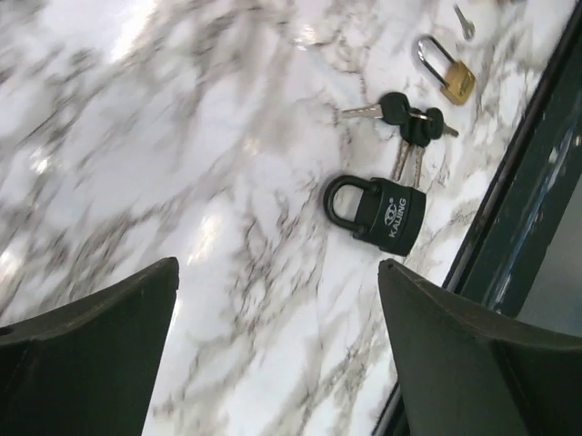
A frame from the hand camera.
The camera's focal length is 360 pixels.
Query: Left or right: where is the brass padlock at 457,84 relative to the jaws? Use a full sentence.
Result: To bring the tool in line with the brass padlock at 457,84, nudge it right.
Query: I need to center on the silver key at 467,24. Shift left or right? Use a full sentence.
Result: To center on the silver key at 467,24, the arm must translate right.
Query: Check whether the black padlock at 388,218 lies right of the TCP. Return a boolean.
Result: true
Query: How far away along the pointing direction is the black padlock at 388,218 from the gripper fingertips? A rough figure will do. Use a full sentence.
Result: Along the tool axis, the black padlock at 388,218 sits beyond the tool tip by 10 cm.
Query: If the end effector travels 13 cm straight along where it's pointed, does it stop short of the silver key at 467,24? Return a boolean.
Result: true
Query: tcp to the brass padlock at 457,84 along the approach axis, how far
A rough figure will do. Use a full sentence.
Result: The approach-axis offset between the TCP and the brass padlock at 457,84 is 21 cm.
